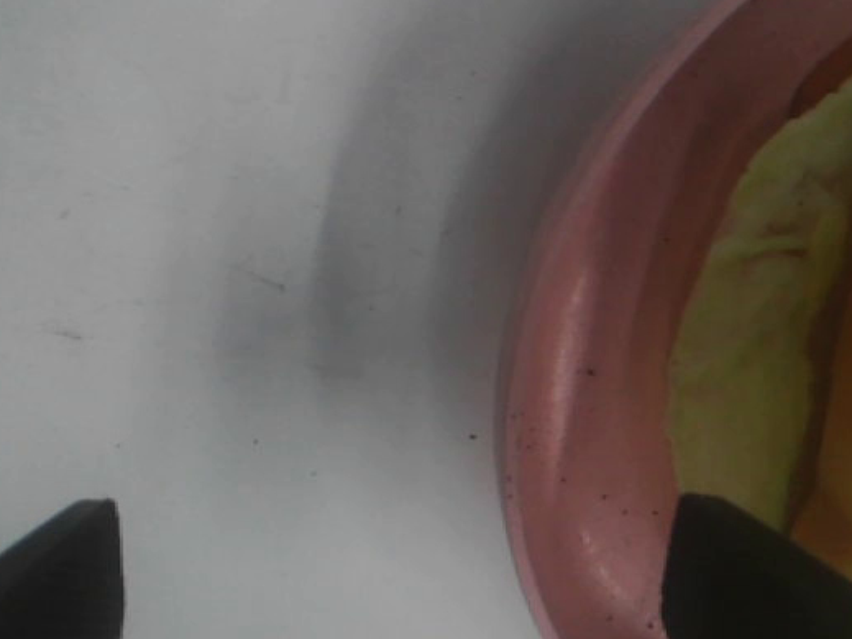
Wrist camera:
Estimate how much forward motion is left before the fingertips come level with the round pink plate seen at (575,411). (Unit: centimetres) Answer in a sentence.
Only counting the approach direction, the round pink plate seen at (575,411) is forward of the fingertip plane by 7.5 cm.
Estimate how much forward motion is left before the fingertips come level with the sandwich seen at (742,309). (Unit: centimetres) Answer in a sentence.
Only counting the approach direction, the sandwich seen at (742,309) is forward of the fingertip plane by 6.0 cm.
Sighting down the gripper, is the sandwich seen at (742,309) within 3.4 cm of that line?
no
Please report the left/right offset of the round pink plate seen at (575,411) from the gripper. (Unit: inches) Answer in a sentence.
The off-center distance of the round pink plate seen at (575,411) from the gripper centerline is 1.7 in right.
